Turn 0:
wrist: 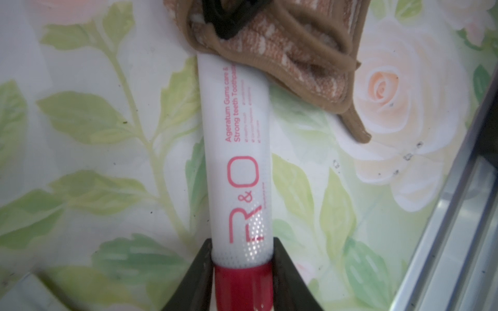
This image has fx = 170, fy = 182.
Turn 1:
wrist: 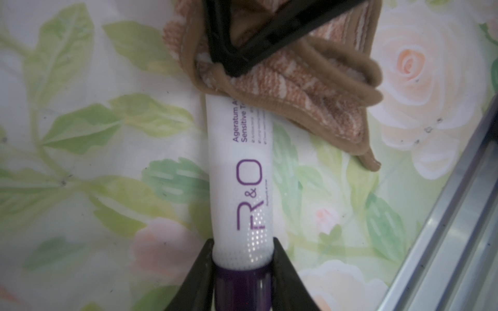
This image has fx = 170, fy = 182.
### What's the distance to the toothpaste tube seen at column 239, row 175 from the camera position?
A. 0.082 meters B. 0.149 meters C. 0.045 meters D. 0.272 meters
A.

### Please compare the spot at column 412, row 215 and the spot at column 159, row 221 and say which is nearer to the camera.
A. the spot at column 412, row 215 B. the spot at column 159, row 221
B.

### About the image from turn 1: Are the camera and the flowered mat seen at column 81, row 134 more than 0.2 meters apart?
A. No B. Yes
A.

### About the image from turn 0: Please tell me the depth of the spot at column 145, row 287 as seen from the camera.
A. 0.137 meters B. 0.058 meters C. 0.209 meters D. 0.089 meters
D.

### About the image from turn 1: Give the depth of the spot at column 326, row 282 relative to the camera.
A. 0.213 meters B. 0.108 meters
B.

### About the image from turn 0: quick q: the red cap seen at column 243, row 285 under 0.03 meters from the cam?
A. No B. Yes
A.

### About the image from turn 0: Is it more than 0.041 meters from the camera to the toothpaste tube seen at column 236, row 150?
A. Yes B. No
A.

